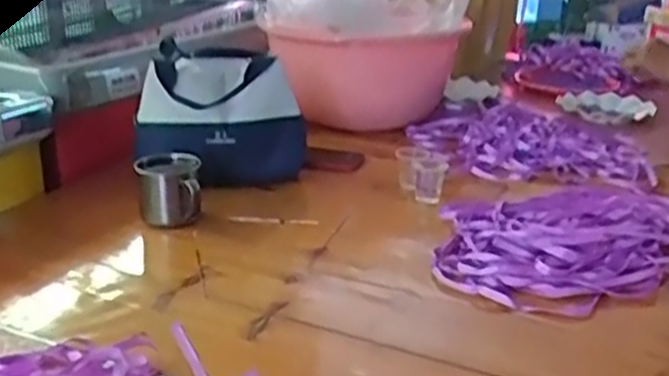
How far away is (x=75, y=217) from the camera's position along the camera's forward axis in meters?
1.044

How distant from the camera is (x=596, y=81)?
77.41 inches

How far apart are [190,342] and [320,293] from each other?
0.158 m

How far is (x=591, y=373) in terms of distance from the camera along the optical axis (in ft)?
2.219

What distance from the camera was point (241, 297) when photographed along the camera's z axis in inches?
31.92

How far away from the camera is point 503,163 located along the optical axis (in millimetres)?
1226

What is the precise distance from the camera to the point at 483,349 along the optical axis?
27.87 inches

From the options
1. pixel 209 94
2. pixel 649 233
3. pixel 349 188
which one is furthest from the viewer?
pixel 349 188

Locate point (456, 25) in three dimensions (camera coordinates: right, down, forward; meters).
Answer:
(0.232, -0.310, 1.445)

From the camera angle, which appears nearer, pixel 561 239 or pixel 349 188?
pixel 561 239

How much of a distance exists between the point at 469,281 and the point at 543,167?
44.9 centimetres

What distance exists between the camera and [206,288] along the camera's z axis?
0.824 meters

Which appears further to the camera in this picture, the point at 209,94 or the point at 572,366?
the point at 209,94

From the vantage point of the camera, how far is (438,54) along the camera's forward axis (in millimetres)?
1409

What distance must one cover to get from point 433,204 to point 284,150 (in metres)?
0.239

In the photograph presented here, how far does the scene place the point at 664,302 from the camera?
0.793 m

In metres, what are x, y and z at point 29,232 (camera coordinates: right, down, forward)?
(-0.408, 0.060, 1.012)

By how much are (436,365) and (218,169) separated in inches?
20.82

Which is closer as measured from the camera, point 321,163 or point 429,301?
point 429,301

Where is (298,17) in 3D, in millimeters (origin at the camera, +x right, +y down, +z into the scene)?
(-61, -295, 1308)

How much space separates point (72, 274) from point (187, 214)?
16.4 cm

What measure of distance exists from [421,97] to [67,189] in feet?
2.247

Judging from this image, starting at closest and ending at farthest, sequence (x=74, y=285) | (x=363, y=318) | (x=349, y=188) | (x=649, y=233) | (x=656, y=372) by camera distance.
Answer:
1. (x=656, y=372)
2. (x=363, y=318)
3. (x=74, y=285)
4. (x=649, y=233)
5. (x=349, y=188)
